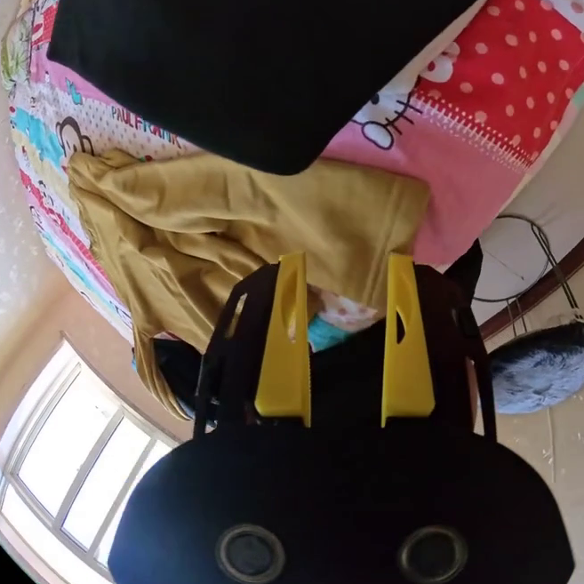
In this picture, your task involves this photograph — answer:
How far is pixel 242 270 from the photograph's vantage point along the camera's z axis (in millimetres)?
262

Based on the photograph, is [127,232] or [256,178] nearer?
[256,178]

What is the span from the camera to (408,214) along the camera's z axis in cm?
13.9

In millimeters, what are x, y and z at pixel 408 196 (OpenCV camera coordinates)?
(71, -59, 135)

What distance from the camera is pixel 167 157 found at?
0.24 meters

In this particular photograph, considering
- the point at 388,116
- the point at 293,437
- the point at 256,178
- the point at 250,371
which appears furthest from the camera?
the point at 256,178

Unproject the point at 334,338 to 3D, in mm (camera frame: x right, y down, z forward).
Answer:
(44, 49, 258)

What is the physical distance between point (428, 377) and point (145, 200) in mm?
325

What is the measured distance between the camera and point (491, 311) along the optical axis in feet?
3.12

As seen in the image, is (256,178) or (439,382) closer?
(439,382)

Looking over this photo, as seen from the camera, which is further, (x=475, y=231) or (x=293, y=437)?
(x=475, y=231)

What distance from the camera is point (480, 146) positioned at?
0.10 meters

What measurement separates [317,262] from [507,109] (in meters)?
0.18

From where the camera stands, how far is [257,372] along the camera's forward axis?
0.07 m

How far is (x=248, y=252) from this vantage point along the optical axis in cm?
25.0

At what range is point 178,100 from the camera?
0.08m

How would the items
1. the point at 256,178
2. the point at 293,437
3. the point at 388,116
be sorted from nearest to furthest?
the point at 293,437, the point at 388,116, the point at 256,178

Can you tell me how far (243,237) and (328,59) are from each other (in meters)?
0.19

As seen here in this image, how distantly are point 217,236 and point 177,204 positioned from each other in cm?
5.6

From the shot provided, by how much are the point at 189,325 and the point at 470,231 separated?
0.49m

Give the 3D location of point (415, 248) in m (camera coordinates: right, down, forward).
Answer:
(0.095, -0.033, 0.174)

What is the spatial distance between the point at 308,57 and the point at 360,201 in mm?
100

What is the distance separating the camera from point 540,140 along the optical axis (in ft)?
0.28
